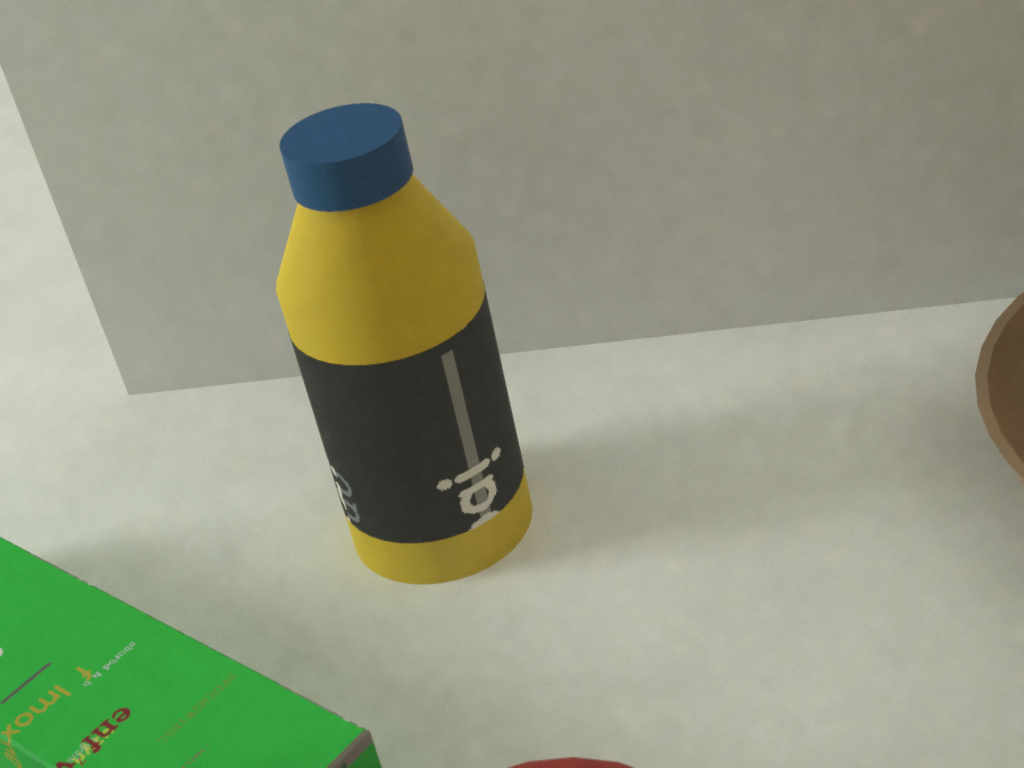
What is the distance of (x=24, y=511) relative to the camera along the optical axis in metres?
0.495

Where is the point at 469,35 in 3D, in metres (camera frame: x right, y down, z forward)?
(-0.012, -0.098, 0.455)

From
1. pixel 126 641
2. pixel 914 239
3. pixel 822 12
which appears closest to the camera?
pixel 126 641

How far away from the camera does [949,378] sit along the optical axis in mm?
469

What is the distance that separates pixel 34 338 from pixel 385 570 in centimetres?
20.7

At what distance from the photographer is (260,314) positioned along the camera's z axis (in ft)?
1.691

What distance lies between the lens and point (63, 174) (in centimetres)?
48.9

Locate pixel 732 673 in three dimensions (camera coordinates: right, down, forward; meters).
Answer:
(0.053, 0.070, 0.391)

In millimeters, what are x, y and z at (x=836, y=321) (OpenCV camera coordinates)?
(101, -19, 501)

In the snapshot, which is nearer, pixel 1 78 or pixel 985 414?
pixel 985 414

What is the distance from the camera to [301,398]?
1.701ft

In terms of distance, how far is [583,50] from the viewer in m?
0.455

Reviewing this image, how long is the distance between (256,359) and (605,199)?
0.421 ft

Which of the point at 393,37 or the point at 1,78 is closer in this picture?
the point at 393,37

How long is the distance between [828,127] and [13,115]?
1.416 ft

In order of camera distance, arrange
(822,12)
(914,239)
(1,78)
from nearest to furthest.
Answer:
1. (822,12)
2. (914,239)
3. (1,78)

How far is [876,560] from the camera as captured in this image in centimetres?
41.4

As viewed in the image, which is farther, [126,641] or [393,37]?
[393,37]

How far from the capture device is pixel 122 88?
471 millimetres

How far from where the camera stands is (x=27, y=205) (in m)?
0.668

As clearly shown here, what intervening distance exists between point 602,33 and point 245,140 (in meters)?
0.111

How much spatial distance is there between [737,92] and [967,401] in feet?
0.360

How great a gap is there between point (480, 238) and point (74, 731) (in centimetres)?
20.1
